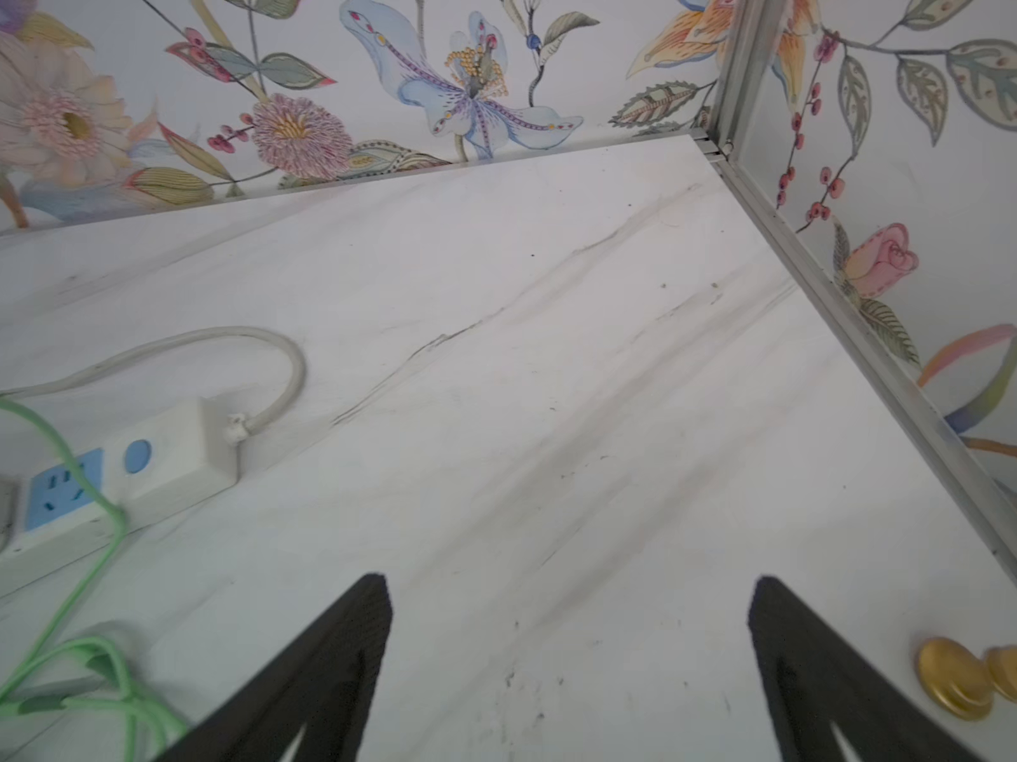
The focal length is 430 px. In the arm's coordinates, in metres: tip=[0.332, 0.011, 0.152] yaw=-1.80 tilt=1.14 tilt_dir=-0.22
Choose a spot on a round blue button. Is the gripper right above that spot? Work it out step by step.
Round blue button: at (140, 448)
Going straight down, the gripper lands at: (576, 675)
Error right in the picture ≈ -0.248 m
Error up in the picture ≈ 0.096 m
Picture right, in the arm's axes = (cos(yaw), sin(yaw)) = (cos(-1.80), sin(-1.80)) = (-0.227, -0.974)
Picture up, in the arm's axes = (-sin(yaw), cos(yaw)) = (0.974, -0.227)
Move = error right × picture right + error up × picture up = -0.248 × (-0.227, -0.974) + 0.096 × (0.974, -0.227) = (0.150, 0.220) m
Target = tip + move = (0.332, 0.011) + (0.150, 0.220) = (0.482, 0.231) m
Distance to move = √(0.150² + 0.220²) = 0.266 m
Lined up (within 0.02 m)? 0.266 ≥ 0.02, so no
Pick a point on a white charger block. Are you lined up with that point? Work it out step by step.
White charger block: at (186, 469)
Going straight down, the gripper lands at: (576, 675)
Error right in the picture ≈ -0.216 m
Error up in the picture ≈ 0.084 m
Picture right, in the arm's axes = (cos(yaw), sin(yaw)) = (cos(-1.80), sin(-1.80)) = (-0.227, -0.974)
Picture up, in the arm's axes = (-sin(yaw), cos(yaw)) = (0.974, -0.227)
Move = error right × picture right + error up × picture up = -0.216 × (-0.227, -0.974) + 0.084 × (0.974, -0.227) = (0.131, 0.191) m
Target = tip + move = (0.332, 0.011) + (0.131, 0.191) = (0.463, 0.202) m
Distance to move = √(0.131² + 0.191²) = 0.232 m
Lined up (within 0.02 m)? 0.232 ≥ 0.02, so no
